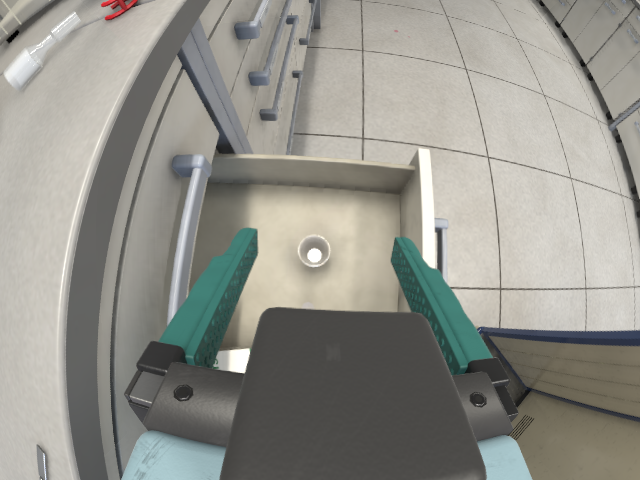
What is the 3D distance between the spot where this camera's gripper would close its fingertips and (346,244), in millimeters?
279

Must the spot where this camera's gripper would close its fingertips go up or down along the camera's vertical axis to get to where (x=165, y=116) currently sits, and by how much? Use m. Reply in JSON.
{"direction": "up", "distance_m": 0.122}

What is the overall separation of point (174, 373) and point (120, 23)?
295 mm

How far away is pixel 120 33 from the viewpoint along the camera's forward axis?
157 mm

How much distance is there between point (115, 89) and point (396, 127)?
1.187 meters

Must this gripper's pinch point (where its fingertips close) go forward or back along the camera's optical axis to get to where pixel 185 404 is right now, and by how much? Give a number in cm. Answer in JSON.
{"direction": "back", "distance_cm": 12.0}

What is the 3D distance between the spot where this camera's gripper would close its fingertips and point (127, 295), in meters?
0.174

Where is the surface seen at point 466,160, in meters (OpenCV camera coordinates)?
(0.650, -0.353, 1.119)

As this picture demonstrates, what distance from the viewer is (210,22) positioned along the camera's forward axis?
26.8 centimetres

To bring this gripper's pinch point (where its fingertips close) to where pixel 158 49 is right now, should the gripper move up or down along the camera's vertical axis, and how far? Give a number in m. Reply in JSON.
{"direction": "up", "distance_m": 0.148}

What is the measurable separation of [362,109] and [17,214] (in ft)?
4.156

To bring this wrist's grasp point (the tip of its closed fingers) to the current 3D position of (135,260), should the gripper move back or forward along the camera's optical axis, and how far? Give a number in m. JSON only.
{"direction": "forward", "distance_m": 0.043}

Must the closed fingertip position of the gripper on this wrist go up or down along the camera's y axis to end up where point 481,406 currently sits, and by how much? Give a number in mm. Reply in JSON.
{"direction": "down", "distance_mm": 35}

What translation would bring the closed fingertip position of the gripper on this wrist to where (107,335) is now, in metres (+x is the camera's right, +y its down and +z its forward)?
(-0.170, 0.072, 0.003)

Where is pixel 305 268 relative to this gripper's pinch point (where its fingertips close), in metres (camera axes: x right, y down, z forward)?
(-0.026, 0.041, 0.268)

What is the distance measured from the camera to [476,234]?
3.413ft

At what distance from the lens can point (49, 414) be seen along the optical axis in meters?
0.090

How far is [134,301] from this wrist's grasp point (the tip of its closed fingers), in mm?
179

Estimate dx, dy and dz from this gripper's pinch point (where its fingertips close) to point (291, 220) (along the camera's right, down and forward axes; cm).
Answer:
(-4.9, -3.4, 28.6)

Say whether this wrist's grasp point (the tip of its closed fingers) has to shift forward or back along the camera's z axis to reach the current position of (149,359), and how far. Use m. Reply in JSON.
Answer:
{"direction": "back", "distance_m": 0.103}
